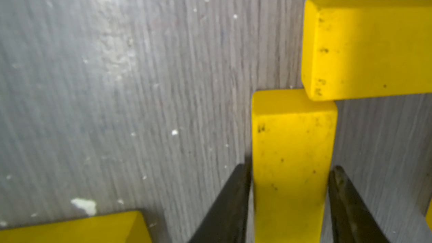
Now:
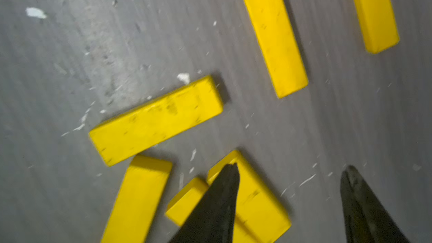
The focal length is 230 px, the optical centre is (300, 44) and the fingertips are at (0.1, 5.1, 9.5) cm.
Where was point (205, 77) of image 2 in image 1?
[130, 211]
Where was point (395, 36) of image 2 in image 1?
out of view
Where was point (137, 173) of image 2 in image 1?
out of view
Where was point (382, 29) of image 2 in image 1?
out of view
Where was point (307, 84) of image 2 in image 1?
out of view
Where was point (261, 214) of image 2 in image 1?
out of view
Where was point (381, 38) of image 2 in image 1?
out of view
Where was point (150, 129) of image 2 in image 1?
out of view
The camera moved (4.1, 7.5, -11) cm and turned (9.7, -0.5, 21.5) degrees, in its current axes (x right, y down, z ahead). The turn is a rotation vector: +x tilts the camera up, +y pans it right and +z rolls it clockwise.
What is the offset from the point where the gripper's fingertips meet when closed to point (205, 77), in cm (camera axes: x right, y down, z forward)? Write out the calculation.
Match in image 1: (130, 211)
Lens distortion: small
Without the rotation = (130, 211) rotated by (-9.7, 0.5, -21.5) degrees = (196, 342)
Shift in y = 342 - 77 = 265 px
Pixels from centre = 342 - 44 = 298 px
Depth = (focal length * move down - pixels from centre * move ahead) / shift = (230 * 7.5 - 298 * (-11)) / 265 = (1725 - (-3278)) / 265 = 5003 / 265 = 18.9 cm
Right of the camera ≈ -7.8 cm
Down from the camera ≈ 2.5 cm
Offset = (right, down, depth) - fingertips = (-7.8, 2.5, 18.9) - (0.1, 5.1, 9.5) = (-7.9, -2.6, 9.4) cm
Between the fingers? no
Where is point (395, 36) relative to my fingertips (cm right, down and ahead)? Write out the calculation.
Match in image 1: out of view, so can't triangulate
Depth by eye ≈ 21.4 cm
Right of the camera = (x - centre x) * depth / focal length = (395 - 300) * 21.4 / 230 = 8.8 cm
Down from the camera = (y - centre y) * depth / focal length = (36 - 44) * 21.4 / 230 = -0.7 cm
Offset = (right, down, depth) - fingertips = (8.8, -0.7, 21.4) - (0.1, 5.1, 9.5) = (8.7, -5.8, 11.9) cm
Between the fingers? no
